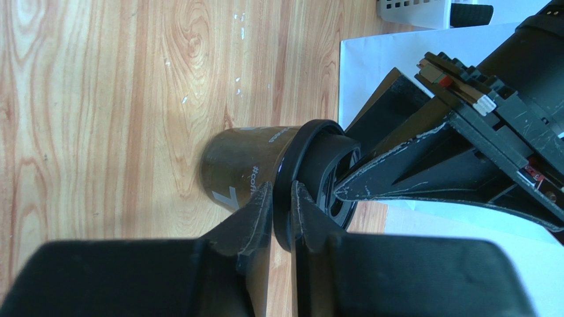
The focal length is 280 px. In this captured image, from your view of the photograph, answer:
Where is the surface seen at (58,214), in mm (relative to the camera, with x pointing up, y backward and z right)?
(-31, -154, -120)

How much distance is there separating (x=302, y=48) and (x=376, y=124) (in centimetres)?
14.4

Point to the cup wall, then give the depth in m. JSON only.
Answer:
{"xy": [238, 159], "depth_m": 0.183}

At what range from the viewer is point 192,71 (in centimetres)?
20.5

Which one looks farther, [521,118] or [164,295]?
[521,118]

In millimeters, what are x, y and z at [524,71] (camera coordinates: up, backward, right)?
(43, -141, 123)

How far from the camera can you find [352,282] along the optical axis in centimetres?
3.2

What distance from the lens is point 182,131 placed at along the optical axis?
20.6cm

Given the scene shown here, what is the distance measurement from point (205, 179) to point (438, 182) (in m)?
0.16

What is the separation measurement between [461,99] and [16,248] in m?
0.23

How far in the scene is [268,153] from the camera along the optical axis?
165 mm

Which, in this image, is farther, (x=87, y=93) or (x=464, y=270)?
(x=87, y=93)

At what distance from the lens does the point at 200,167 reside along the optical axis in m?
0.22

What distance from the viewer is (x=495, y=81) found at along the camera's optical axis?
5.03 inches

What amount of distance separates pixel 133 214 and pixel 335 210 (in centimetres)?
13.2

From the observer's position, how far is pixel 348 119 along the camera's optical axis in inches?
15.01

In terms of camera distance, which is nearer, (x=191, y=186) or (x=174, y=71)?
(x=174, y=71)

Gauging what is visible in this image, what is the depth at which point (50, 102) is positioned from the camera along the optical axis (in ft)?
0.47
